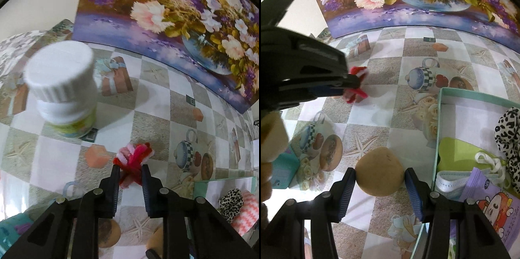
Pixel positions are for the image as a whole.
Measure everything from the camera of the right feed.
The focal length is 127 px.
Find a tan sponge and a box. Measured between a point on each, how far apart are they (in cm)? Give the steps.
Tan sponge: pixel (379, 174), depth: about 11.3 cm
Box: pixel (466, 120), depth: about 12.2 cm
Gap across the image: about 11.5 cm
Depth gap = 12.2 - 11.3 = 0.9 cm
Straight-line distance = sqrt(gap across the image^2 + depth gap^2) = sqrt(11.5^2 + 0.9^2) = 11.5 cm
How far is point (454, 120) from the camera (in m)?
0.127
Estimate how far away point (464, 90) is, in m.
0.105
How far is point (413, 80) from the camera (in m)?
0.162
